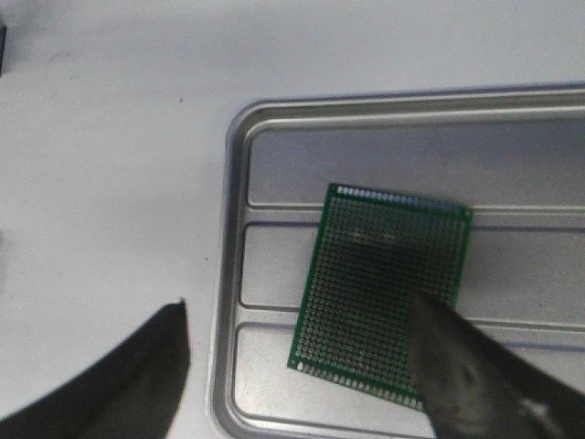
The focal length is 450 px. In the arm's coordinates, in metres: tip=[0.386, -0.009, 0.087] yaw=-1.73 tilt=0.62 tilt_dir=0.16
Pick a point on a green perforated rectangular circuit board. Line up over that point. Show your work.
Green perforated rectangular circuit board: pixel (384, 288)
Going straight down, the gripper lands at: (341, 325)
Error right in the picture ≈ 0.019 m
Error up in the picture ≈ 0.014 m
Picture right, in the arm's axes = (cos(yaw), sin(yaw)) = (cos(-1.73), sin(-1.73)) = (-0.159, -0.987)
Picture up, in the arm's axes = (-sin(yaw), cos(yaw)) = (0.987, -0.159)
Move = error right × picture right + error up × picture up = 0.019 × (-0.159, -0.987) + 0.014 × (0.987, -0.159) = (0.011, -0.021) m
Target = tip + move = (0.386, -0.009) + (0.011, -0.021) = (0.397, -0.030) m
Length of the move = √(0.011² + (-0.021)²) = 0.024 m
Lined up already (within 0.02 m)? 0.024 ≥ 0.02, so no
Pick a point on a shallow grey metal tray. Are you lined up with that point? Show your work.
Shallow grey metal tray: pixel (239, 274)
Going straight down, the gripper lands at: (341, 325)
Error right in the picture ≈ -0.045 m
Error up in the picture ≈ 0.022 m
Picture right, in the arm's axes = (cos(yaw), sin(yaw)) = (cos(-1.73), sin(-1.73)) = (-0.159, -0.987)
Picture up, in the arm's axes = (-sin(yaw), cos(yaw)) = (0.987, -0.159)
Move = error right × picture right + error up × picture up = -0.045 × (-0.159, -0.987) + 0.022 × (0.987, -0.159) = (0.029, 0.041) m
Target = tip + move = (0.386, -0.009) + (0.029, 0.041) = (0.415, 0.032) m
Length of the move = √(0.029² + 0.041²) = 0.050 m
Lined up (within 0.02 m)? 0.050 ≥ 0.02, so no
